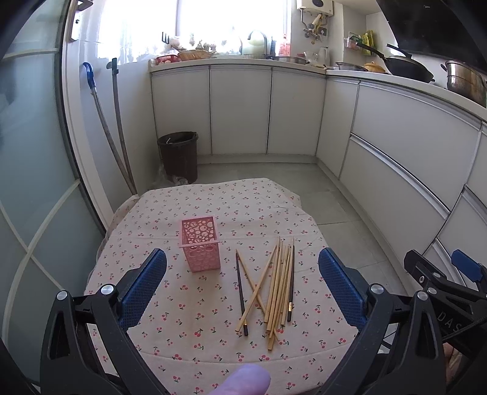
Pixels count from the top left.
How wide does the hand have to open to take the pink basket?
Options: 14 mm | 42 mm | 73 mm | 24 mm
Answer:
73 mm
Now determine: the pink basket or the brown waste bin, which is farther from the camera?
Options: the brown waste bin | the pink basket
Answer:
the brown waste bin
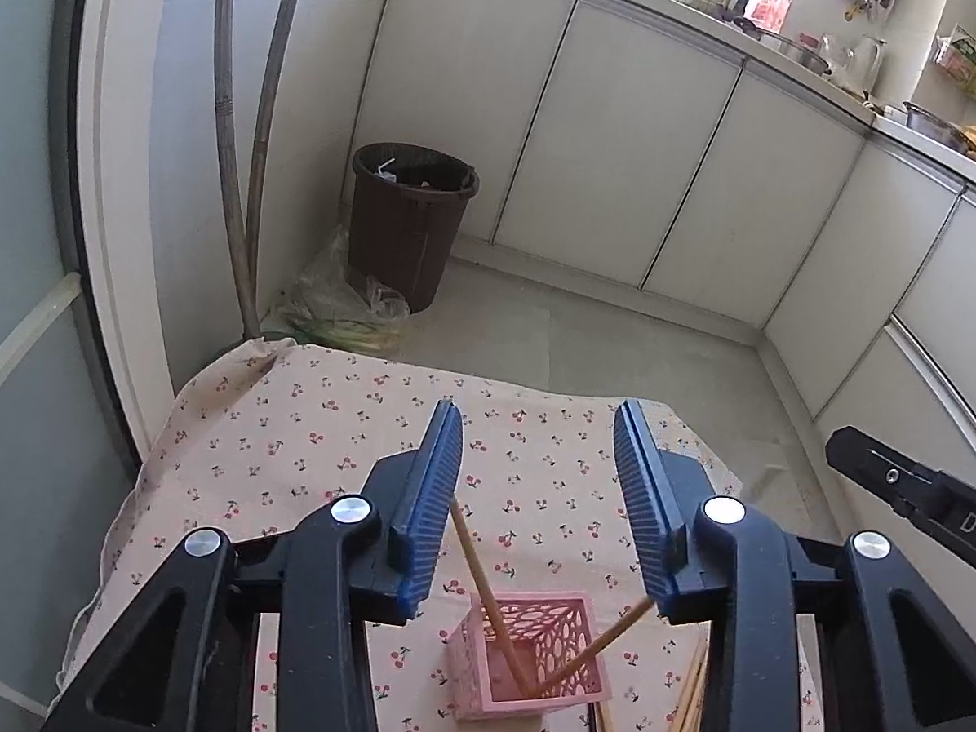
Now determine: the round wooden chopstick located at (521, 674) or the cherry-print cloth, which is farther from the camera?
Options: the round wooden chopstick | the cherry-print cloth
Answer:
the cherry-print cloth
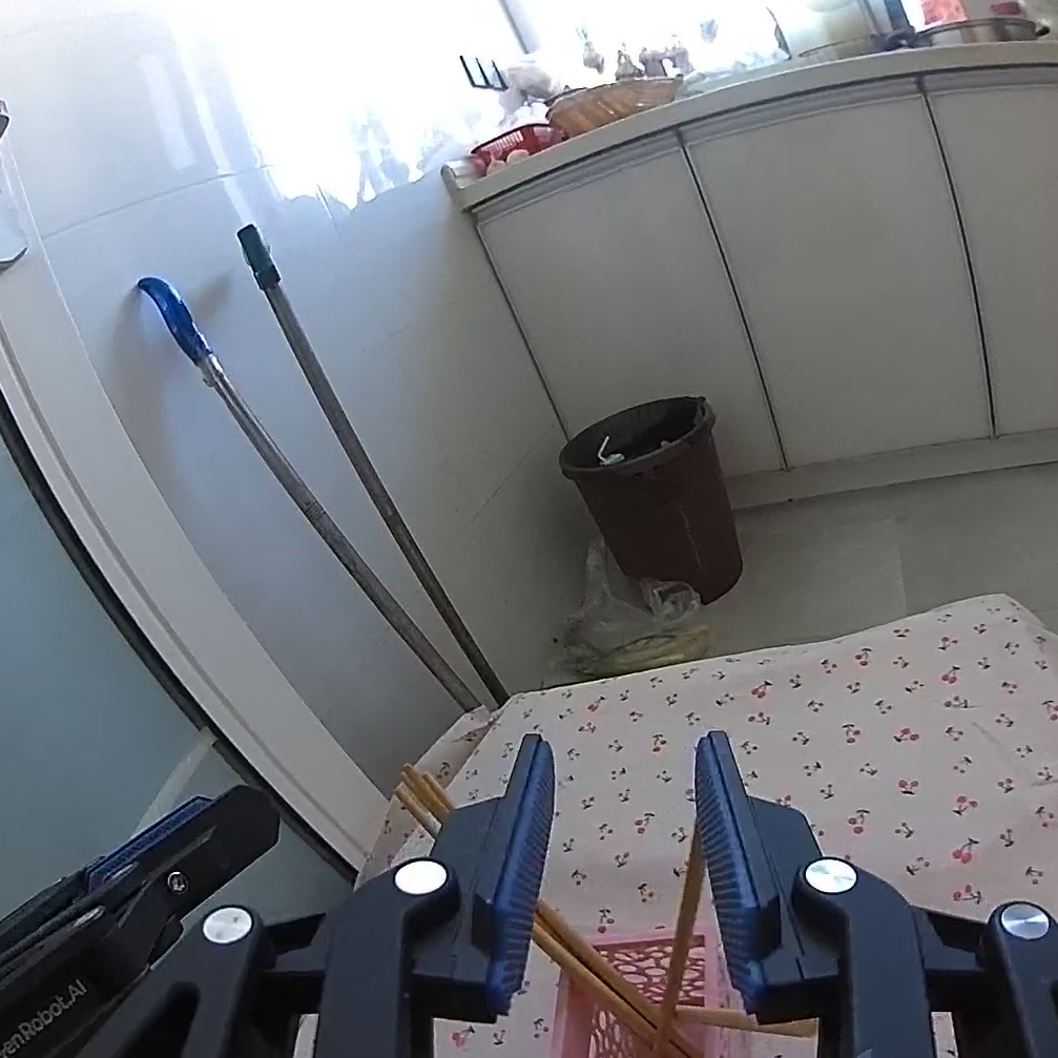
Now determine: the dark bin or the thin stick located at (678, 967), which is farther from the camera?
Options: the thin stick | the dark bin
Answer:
the dark bin
